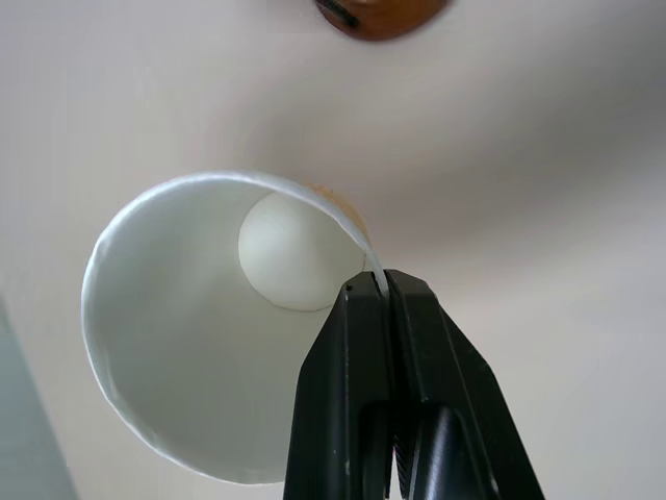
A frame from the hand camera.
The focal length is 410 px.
Question: Depth order question: does the surface at (362, 16) come after the surface at (386, 310) going away from the camera?
Answer: Yep

Question: what's the real distance the surface at (429, 322) to the surface at (295, 249)
Measure in cm. Just the number.
Answer: 9.9

Question: What distance separates the surface at (353, 47) from the surface at (362, 16)? Measure in cm. Just the number.
Answer: 2.3

Question: Work out whether the surface at (353, 47) or the surface at (429, 322) is the more distant one.
Answer: surface at (353, 47)

Question: The surface at (178, 458) is how far from the surface at (386, 310)? Measure in cm. Just the number.
Answer: 5.5

Question: Which of these is closer to the viewer: the surface at (295, 249) or the surface at (178, 458)?
Answer: surface at (178, 458)

